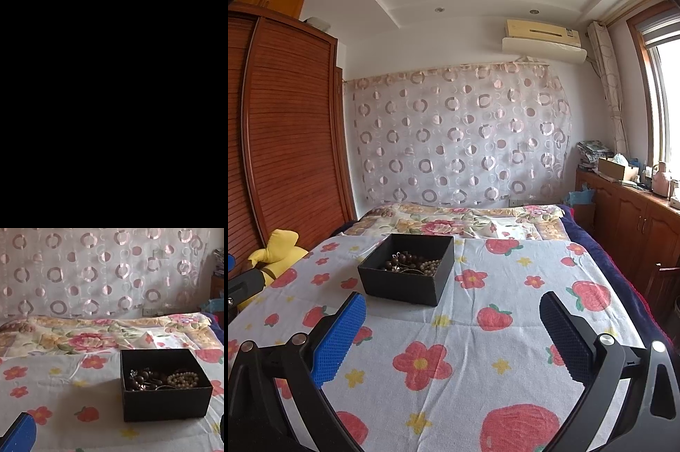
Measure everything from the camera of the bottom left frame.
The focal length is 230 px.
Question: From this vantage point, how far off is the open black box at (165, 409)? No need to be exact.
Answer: 31 centimeters

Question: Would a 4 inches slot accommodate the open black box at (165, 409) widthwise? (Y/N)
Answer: N

